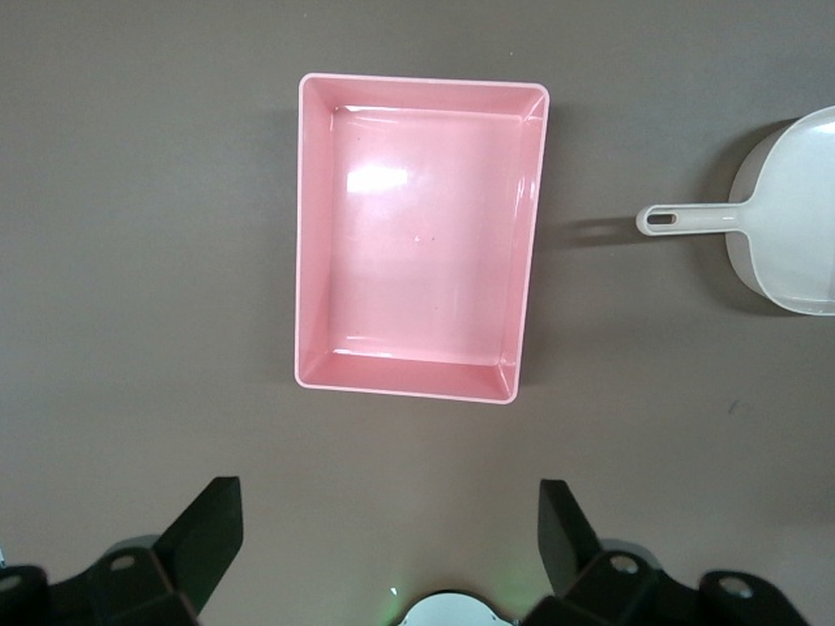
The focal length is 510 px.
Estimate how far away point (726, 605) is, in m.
0.091
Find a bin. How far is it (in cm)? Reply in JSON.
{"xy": [418, 235], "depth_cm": 60.8}
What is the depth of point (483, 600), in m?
0.710
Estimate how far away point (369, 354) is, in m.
0.642
